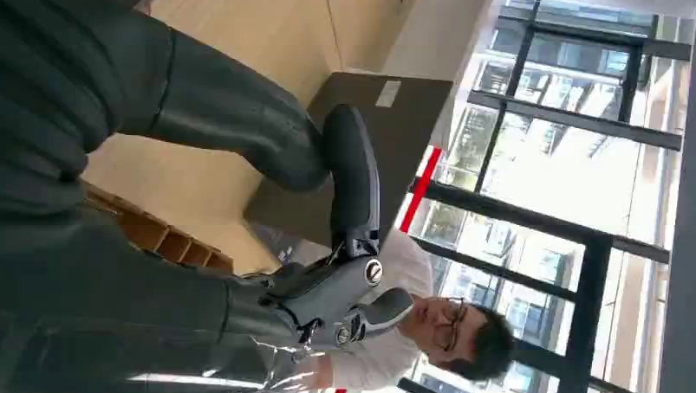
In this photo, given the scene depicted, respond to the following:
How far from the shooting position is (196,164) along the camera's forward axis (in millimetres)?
459

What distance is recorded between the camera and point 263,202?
0.610m

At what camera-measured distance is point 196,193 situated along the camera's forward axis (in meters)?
0.477

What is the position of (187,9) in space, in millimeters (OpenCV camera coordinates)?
(-159, -185, 370)

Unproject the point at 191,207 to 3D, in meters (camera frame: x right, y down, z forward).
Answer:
(-0.200, 0.014, 0.476)

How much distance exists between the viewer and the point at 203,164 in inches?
18.62

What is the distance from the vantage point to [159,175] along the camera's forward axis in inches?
16.01

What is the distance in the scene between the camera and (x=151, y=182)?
399 millimetres

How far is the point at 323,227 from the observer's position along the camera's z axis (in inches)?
21.85

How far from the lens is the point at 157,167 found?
15.72 inches

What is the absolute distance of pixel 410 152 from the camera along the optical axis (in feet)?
1.816
